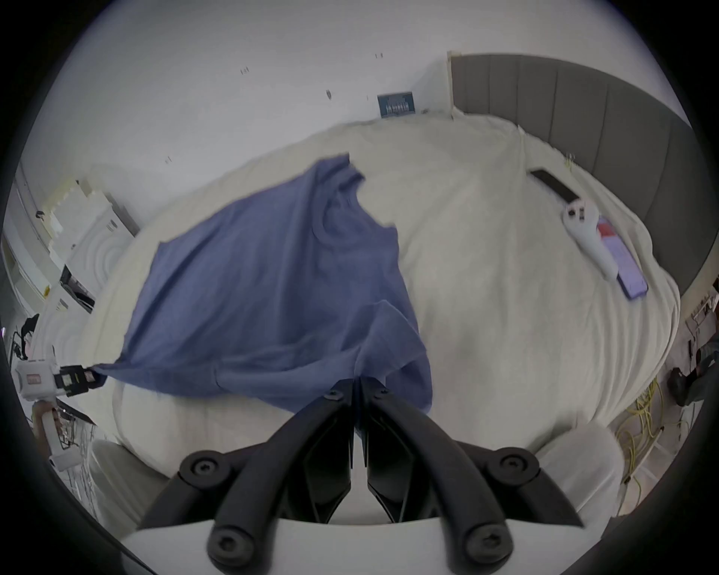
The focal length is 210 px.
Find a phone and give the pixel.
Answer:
(621, 259)

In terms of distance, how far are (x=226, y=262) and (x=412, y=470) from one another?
0.38m

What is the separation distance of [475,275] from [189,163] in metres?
1.43

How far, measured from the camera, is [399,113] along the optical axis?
824 millimetres

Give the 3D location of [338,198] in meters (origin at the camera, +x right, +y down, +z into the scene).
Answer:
(-0.036, -0.151, 0.337)

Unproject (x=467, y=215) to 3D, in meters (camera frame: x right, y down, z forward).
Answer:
(0.153, -0.103, 0.266)

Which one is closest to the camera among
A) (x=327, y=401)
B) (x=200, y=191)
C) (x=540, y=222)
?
(x=327, y=401)

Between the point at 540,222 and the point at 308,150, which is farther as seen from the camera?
the point at 308,150

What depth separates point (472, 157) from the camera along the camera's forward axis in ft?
1.16

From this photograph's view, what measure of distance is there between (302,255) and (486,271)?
0.751 ft

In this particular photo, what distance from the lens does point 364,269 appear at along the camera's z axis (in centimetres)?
24.7

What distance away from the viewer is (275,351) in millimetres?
205

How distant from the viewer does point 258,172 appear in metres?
0.61

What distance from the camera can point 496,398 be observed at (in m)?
0.15

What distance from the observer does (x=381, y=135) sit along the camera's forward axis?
0.54m

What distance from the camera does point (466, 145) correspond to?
39.9 centimetres

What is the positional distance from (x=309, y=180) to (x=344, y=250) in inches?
7.73

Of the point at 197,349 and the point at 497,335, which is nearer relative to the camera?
the point at 497,335
